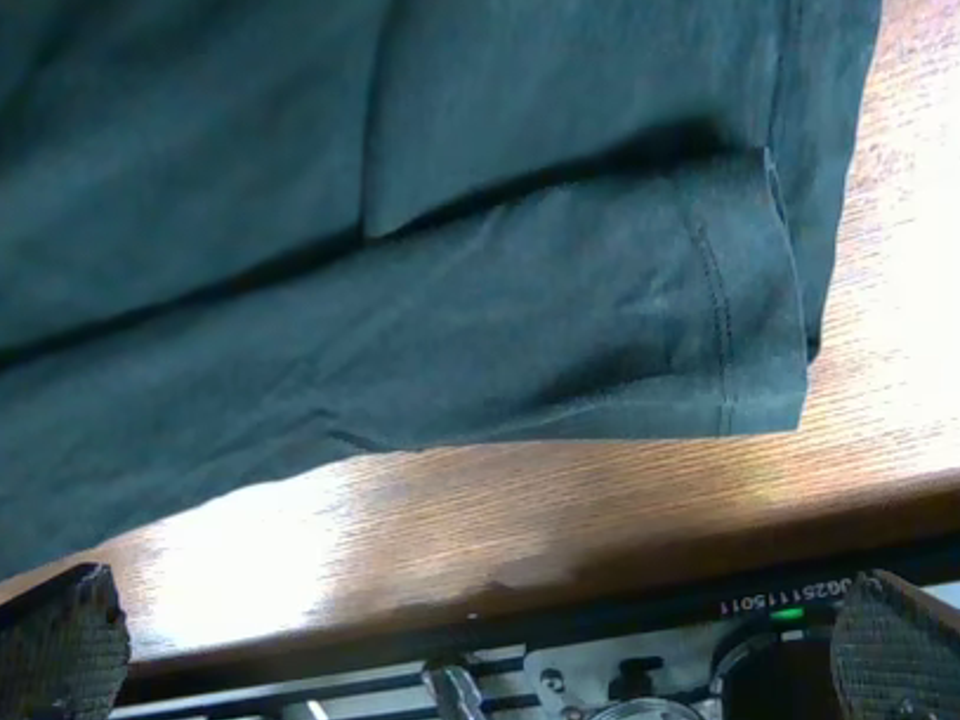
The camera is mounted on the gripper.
[request] What lateral offset separates the garment at (246, 192) from the gripper's fingertips?
[reply] Looks like 8.1 centimeters to the left.
[request] what depth is the garment at (246, 192) at
[reply] It's 26.2 centimeters away.
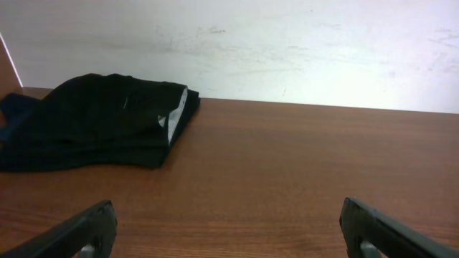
[request] What lateral offset separates the garment at (101, 121) from the gripper's fingertips?
[reply] Looks like 22.3 centimeters to the left.
[request] what depth is the garment at (101, 121) at
[reply] It's 39.9 centimeters away.
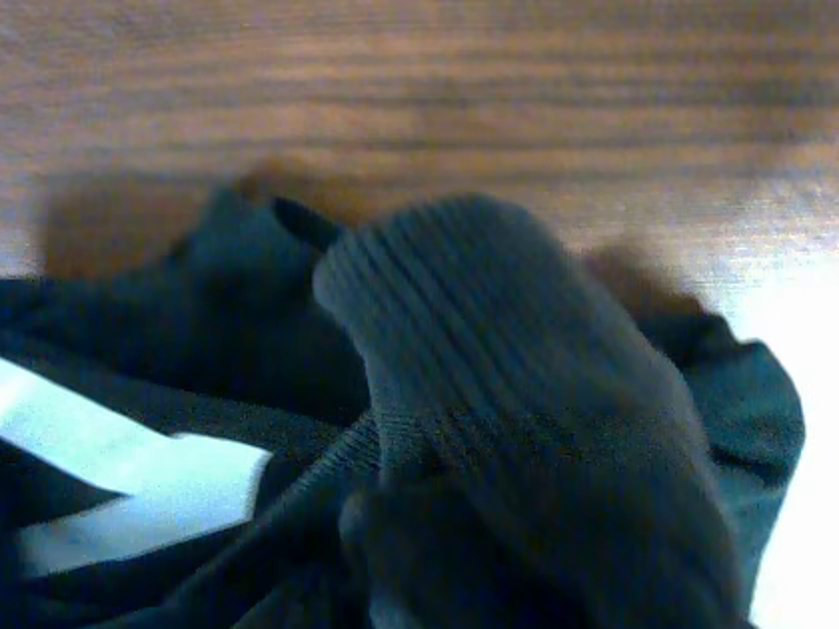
[request] What lateral offset separates the garment at (476, 532) from the gripper's fingertips?
[reply] Looks like 0.2 centimeters to the left.
[request] what depth is the garment at (476, 532) at
[reply] It's 8.0 centimeters away.
